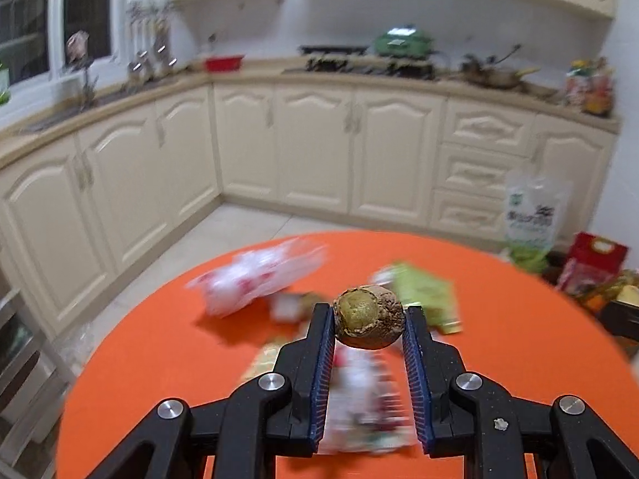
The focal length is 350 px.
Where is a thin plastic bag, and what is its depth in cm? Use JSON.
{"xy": [261, 272], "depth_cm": 32.2}
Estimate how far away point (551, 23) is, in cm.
145.6
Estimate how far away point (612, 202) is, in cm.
123.5
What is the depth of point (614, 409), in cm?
23.1
